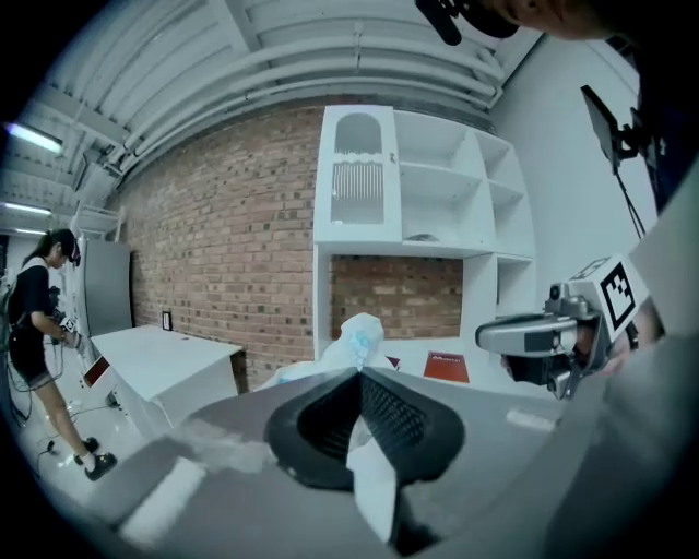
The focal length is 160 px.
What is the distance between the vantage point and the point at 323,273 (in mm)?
620

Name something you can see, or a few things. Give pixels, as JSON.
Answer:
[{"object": "wad", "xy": [360, 337]}]

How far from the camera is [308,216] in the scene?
814mm

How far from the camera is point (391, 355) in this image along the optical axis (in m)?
0.684

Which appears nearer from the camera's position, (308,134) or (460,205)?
(460,205)

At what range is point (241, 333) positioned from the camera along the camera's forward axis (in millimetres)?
827

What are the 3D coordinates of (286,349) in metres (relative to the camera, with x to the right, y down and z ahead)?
(-0.363, 0.371, 0.829)

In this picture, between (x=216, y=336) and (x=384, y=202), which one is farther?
(x=216, y=336)

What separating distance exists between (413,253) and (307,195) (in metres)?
0.622

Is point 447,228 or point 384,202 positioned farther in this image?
point 447,228

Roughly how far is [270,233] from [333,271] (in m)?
0.408

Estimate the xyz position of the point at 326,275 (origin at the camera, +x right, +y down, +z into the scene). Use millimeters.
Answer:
(-109, -26, 659)

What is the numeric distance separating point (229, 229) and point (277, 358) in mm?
799

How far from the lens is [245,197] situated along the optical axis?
0.812 metres

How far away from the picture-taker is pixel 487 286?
0.566m

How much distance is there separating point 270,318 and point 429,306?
0.851 metres

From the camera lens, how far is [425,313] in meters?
0.816

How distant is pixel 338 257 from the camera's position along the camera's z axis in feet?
2.670
